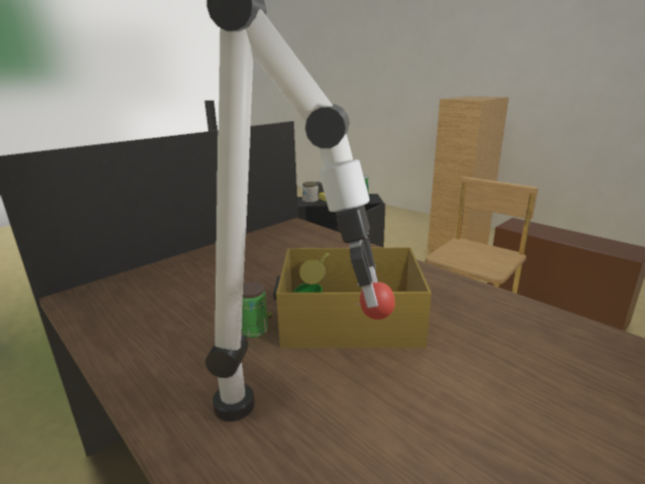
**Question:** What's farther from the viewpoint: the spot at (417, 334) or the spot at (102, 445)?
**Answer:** the spot at (102, 445)

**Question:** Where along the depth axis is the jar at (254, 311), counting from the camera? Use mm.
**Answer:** 1145 millimetres

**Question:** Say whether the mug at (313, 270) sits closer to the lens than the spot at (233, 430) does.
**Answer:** no

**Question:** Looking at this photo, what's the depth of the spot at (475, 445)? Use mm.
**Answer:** 829 millimetres

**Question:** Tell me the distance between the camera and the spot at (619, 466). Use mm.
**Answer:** 779 millimetres

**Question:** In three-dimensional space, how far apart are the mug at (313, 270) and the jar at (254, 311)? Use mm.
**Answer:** 199 millimetres

